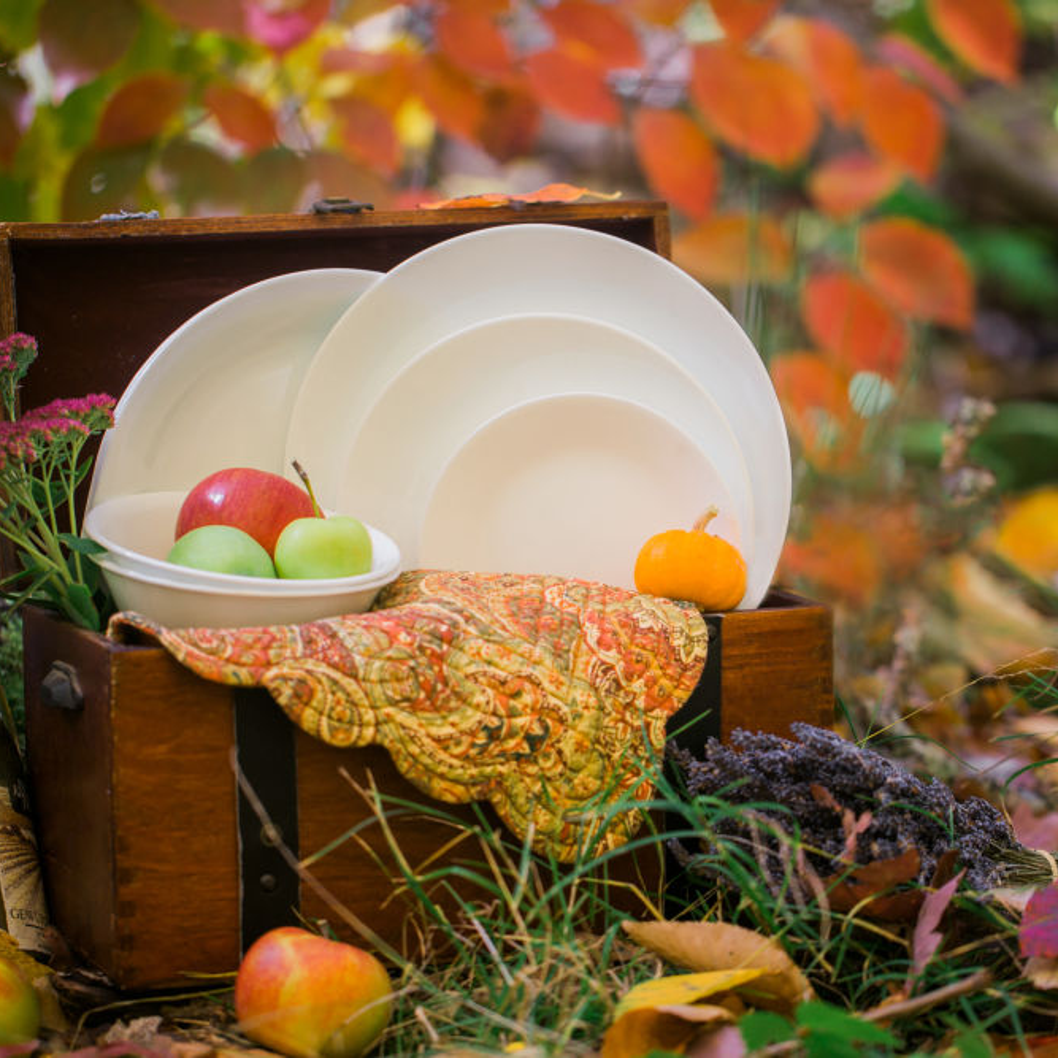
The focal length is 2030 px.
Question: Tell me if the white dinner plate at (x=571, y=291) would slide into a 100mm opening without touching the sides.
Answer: no

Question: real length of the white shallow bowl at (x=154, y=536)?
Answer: Best guess, 172mm.

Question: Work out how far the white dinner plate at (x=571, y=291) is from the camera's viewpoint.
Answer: 1268mm.

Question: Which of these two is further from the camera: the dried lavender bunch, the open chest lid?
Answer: Looks like the open chest lid.

